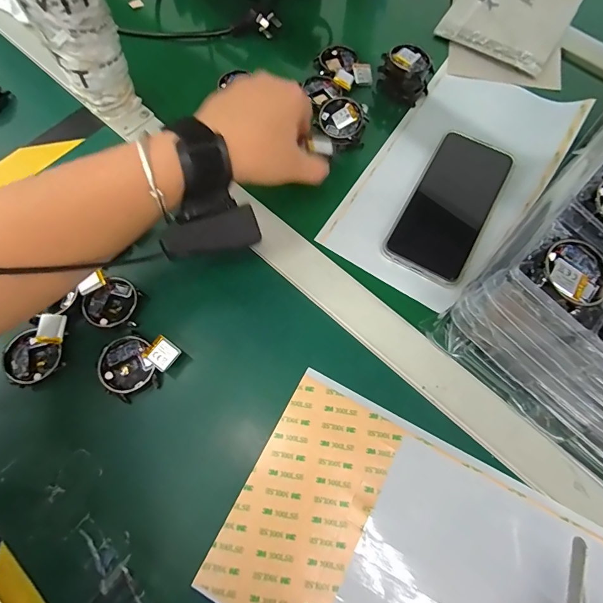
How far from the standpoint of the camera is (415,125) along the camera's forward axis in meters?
0.409

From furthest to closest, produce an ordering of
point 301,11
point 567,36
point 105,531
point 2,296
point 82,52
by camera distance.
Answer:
1. point 301,11
2. point 567,36
3. point 82,52
4. point 105,531
5. point 2,296

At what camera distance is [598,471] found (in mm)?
275

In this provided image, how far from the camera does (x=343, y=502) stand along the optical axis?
276 mm

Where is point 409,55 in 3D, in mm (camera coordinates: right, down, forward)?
(115, -263, 397)

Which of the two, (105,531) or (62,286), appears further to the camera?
(105,531)

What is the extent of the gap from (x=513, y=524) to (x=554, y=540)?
0.083 feet

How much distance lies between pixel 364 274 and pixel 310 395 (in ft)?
0.405

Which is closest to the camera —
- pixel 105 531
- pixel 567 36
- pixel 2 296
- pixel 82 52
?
pixel 2 296

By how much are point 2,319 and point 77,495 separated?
14.1 cm

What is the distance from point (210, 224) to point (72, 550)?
250 millimetres

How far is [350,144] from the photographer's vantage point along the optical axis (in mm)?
396

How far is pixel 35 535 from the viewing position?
26.4 cm

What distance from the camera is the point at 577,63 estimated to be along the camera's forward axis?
1.441 ft

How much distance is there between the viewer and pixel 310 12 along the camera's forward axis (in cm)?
57.0

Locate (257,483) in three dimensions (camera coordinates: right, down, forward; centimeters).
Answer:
(-3.2, 13.6, 27.9)

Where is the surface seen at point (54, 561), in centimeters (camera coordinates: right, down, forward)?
(-17.1, 18.0, 26.0)

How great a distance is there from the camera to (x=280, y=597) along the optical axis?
0.834ft

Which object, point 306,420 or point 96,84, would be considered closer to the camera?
point 306,420

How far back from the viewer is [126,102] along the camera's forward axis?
0.380 meters

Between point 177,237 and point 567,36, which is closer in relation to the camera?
point 177,237

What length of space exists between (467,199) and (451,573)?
1.061 ft

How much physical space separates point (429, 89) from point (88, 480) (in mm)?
508
